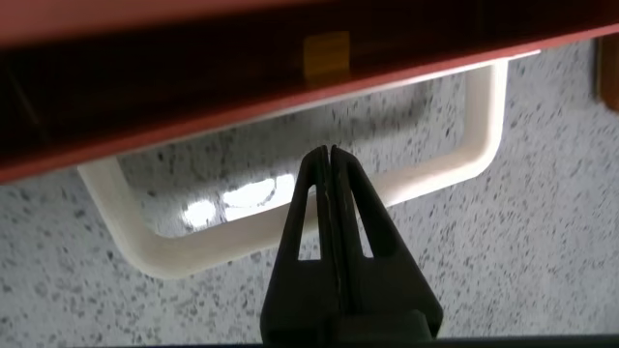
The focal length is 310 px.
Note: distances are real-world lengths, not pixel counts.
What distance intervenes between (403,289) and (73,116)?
118 millimetres

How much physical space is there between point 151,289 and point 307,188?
97mm

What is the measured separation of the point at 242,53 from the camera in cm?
11.7

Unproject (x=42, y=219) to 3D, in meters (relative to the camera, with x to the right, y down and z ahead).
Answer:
(-0.103, 0.019, 0.122)

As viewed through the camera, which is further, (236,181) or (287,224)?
(236,181)

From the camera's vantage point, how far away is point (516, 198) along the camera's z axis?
0.210 m

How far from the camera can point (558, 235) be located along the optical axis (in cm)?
23.9

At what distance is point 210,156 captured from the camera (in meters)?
0.135

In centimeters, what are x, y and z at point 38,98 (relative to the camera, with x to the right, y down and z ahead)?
(-8.9, -2.5, 10.4)

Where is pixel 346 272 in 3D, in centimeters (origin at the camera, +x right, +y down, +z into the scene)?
(1.0, 2.4, 7.4)

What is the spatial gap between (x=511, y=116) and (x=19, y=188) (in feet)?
0.801

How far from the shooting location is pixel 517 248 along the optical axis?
0.228 m

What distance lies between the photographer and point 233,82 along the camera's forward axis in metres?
0.119

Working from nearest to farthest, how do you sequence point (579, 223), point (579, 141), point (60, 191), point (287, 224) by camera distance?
1. point (287, 224)
2. point (60, 191)
3. point (579, 141)
4. point (579, 223)

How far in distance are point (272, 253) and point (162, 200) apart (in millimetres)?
60

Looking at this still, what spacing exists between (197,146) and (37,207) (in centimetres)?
6.5

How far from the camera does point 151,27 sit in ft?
0.351

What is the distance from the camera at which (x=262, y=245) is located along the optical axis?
117 mm

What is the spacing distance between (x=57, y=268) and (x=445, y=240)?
206 millimetres

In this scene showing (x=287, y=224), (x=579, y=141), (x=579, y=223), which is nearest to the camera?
(x=287, y=224)

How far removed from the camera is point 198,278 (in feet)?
0.497

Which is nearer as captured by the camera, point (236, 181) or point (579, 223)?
point (236, 181)

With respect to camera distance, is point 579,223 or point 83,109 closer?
point 83,109
